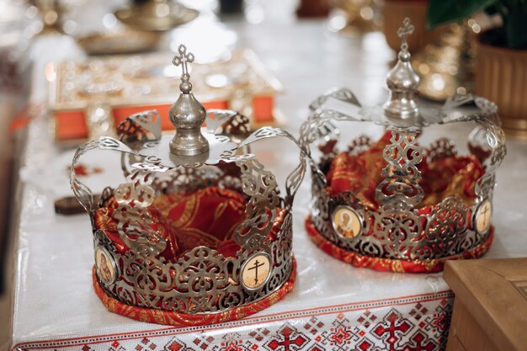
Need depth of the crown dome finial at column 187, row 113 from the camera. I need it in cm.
about 92.6 cm
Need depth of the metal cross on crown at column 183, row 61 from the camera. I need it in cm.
about 93.7 cm
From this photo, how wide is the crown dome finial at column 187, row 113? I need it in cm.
about 3.4 cm
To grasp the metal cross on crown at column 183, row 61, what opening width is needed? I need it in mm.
about 19 mm
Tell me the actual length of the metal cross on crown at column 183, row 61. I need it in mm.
about 34 mm
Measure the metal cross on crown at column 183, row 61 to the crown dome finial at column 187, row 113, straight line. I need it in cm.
about 4.9 cm
